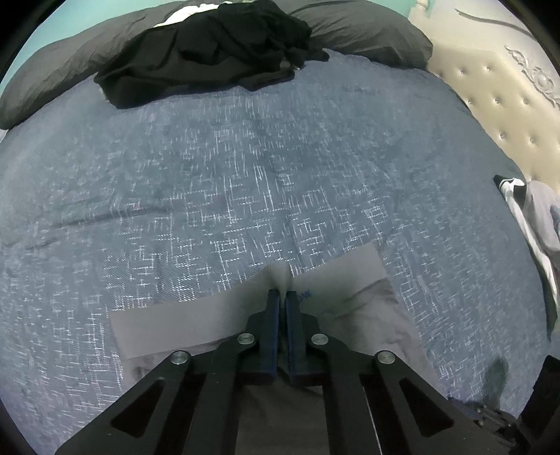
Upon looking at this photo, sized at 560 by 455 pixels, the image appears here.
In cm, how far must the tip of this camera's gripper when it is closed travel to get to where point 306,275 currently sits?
2.9

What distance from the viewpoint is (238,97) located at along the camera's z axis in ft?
0.876

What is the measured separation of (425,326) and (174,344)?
20.3 centimetres

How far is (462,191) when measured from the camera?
0.257m

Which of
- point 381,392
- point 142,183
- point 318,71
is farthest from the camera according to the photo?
point 318,71

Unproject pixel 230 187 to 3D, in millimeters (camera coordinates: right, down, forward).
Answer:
(-47, -47, 186)

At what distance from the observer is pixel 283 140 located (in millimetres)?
228

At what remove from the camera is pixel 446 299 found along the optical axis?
0.170 meters

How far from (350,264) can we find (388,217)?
0.082m

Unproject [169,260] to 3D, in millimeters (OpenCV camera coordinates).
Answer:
(-85, 15, 147)

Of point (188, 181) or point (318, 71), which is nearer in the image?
point (188, 181)

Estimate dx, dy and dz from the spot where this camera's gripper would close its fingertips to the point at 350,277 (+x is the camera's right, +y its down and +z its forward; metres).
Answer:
(0.049, -0.008, 0.020)

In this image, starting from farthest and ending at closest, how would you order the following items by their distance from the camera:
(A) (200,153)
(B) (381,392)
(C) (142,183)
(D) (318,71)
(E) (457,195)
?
(D) (318,71) → (E) (457,195) → (A) (200,153) → (C) (142,183) → (B) (381,392)

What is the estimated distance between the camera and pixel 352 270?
0.152m

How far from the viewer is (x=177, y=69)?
23.5 centimetres

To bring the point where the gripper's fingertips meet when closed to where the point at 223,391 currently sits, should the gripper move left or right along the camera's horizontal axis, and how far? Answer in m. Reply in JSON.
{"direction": "left", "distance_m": 0.017}

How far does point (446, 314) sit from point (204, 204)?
9.95 inches

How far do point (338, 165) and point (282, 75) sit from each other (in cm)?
24.3

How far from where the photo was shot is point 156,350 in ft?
0.371

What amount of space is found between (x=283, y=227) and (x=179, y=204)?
0.299 feet

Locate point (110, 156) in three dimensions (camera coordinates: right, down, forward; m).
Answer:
(-0.205, -0.099, 0.183)

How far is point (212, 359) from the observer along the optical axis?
64 millimetres

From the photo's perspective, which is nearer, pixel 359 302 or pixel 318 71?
pixel 359 302

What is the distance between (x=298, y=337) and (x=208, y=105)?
0.302 metres

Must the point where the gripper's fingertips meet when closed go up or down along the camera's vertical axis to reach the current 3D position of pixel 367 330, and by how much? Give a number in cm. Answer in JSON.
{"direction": "down", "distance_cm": 3.1}

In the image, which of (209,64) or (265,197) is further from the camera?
(209,64)

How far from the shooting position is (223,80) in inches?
10.58
